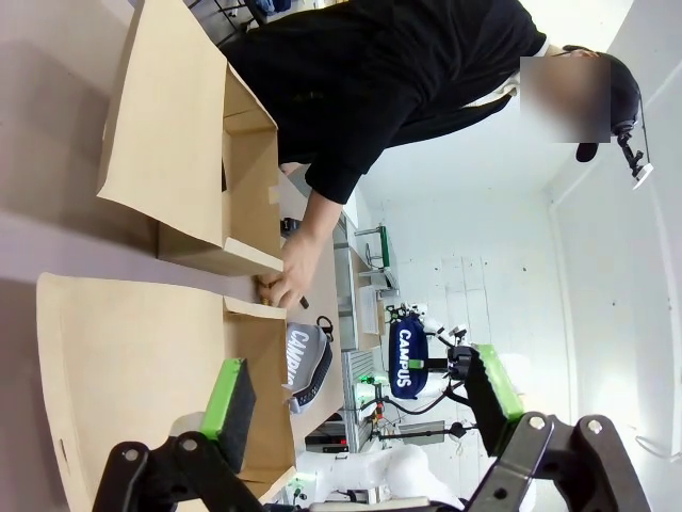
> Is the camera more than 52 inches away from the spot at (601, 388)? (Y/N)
Y.
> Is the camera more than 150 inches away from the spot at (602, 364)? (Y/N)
N.
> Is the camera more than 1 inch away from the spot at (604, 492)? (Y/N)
Y.
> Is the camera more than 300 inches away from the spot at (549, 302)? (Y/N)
N.
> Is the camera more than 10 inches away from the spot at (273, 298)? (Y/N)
Y.
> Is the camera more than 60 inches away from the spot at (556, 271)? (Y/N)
Y.
